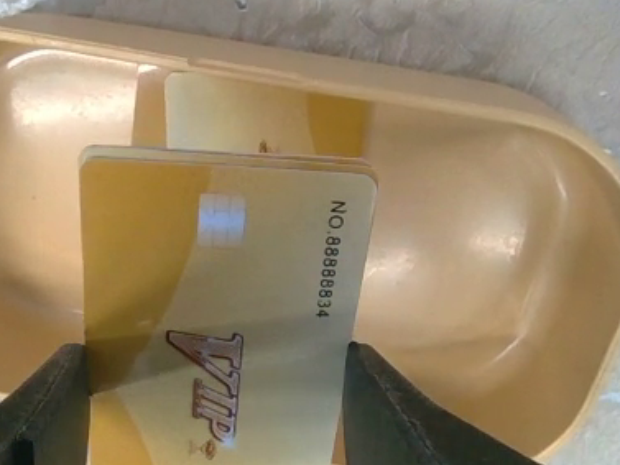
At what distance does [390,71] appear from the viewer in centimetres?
18.4

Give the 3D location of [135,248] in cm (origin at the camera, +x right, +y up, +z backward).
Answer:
(-3.3, -0.3, -13.2)

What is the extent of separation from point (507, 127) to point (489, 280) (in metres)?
0.045

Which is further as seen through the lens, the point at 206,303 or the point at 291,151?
the point at 291,151

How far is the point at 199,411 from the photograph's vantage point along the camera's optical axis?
0.149 m

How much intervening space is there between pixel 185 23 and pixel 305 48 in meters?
0.033

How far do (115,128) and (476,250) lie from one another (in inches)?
4.25

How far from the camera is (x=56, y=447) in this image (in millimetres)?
103

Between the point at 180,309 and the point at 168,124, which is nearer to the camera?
the point at 180,309

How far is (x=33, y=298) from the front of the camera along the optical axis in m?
0.221

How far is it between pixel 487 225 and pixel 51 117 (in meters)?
0.127

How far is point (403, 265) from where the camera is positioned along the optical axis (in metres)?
0.211

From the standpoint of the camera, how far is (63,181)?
0.687ft

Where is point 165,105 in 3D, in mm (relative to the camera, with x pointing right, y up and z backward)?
(-40, 34, -195)

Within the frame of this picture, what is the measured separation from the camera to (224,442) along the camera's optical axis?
6.00 inches

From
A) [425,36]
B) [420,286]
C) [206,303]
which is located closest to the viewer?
[206,303]

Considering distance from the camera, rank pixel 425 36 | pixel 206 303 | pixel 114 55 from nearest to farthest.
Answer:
pixel 206 303 < pixel 114 55 < pixel 425 36

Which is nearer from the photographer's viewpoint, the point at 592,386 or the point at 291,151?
the point at 592,386

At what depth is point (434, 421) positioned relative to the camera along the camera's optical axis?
0.334ft

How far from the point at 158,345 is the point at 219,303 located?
1.6 centimetres

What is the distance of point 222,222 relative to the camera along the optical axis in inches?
5.19

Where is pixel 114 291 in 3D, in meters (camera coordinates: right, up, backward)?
(-0.038, -0.011, -0.135)

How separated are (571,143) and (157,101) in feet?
0.343
